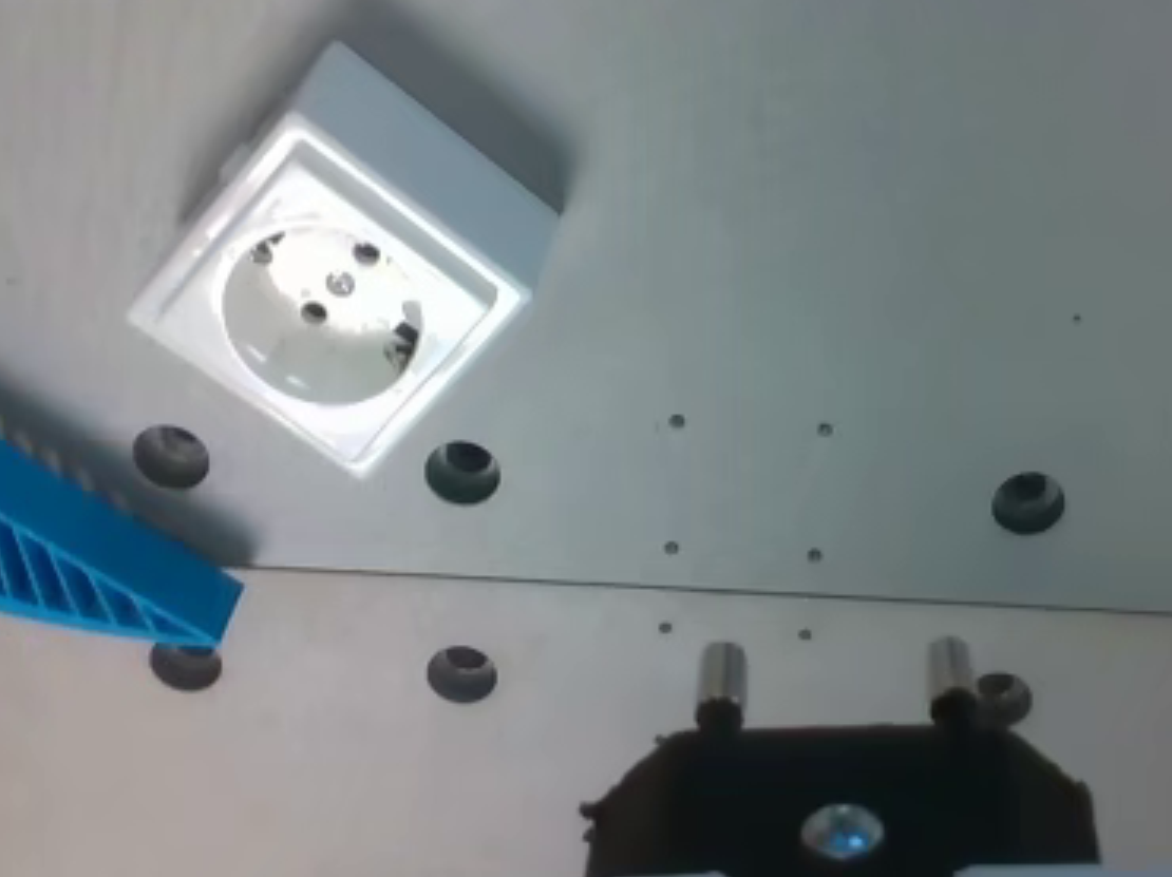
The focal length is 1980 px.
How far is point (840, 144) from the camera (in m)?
0.433
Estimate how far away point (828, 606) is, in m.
0.488
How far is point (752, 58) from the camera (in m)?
0.424
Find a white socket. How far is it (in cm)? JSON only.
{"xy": [359, 254], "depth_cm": 41.0}
